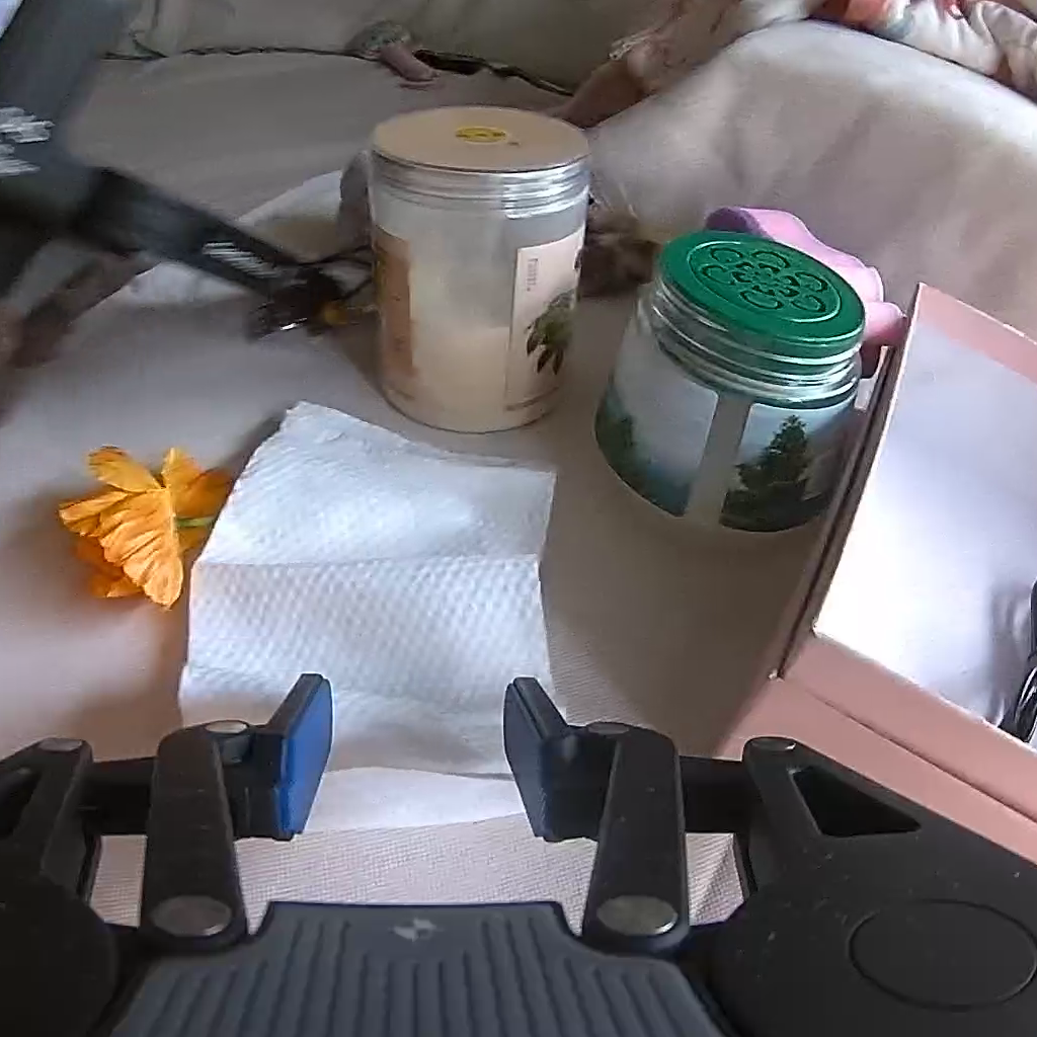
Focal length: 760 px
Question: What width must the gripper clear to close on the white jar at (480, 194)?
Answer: Approximately 6.7 centimetres.

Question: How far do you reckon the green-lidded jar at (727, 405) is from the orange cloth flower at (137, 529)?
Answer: Approximately 16.8 centimetres.

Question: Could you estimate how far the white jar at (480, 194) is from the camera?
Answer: Approximately 21.0 centimetres.

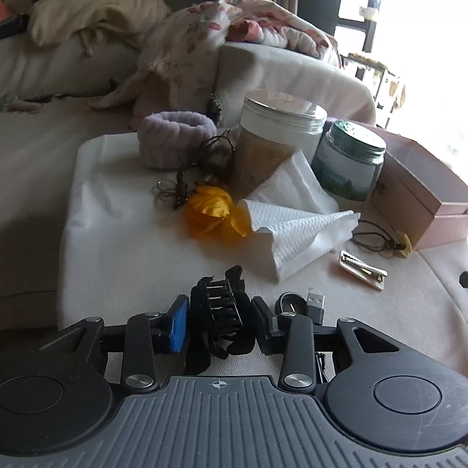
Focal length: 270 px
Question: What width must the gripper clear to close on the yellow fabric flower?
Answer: Approximately 5.2 centimetres.

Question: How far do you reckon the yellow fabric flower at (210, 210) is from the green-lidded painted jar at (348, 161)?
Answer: Approximately 15.4 centimetres.

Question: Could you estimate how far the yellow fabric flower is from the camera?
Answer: Approximately 20.5 centimetres.

